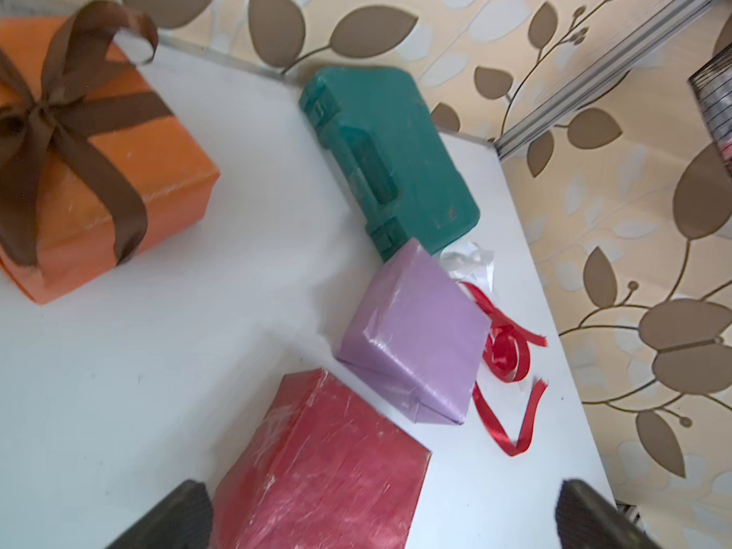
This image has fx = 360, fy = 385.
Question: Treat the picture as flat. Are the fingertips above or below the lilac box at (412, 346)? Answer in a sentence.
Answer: The fingertips appear below the lilac box at (412, 346) in the picture.

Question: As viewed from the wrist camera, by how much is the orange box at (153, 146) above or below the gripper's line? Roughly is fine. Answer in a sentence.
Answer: Jog 6 centimeters up.

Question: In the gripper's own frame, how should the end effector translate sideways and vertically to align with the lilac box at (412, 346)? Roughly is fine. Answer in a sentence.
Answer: The gripper should go 3 centimeters right and 11 centimeters down.

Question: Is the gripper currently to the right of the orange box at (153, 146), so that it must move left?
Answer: yep

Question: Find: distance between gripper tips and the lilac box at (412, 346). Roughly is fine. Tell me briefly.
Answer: Something like 25 centimeters.

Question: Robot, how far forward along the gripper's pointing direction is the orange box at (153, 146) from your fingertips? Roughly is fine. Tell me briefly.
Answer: 20 centimeters.

